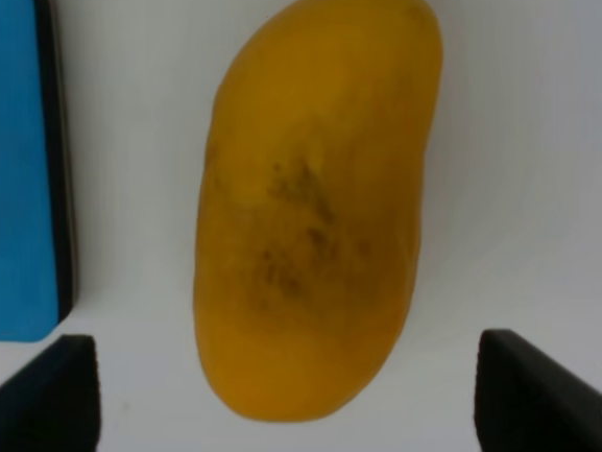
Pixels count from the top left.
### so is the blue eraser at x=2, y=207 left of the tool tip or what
Yes

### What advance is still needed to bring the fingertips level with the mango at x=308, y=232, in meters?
0.036 meters

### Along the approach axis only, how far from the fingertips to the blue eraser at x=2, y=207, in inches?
3.0 inches

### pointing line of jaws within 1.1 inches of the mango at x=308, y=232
Yes

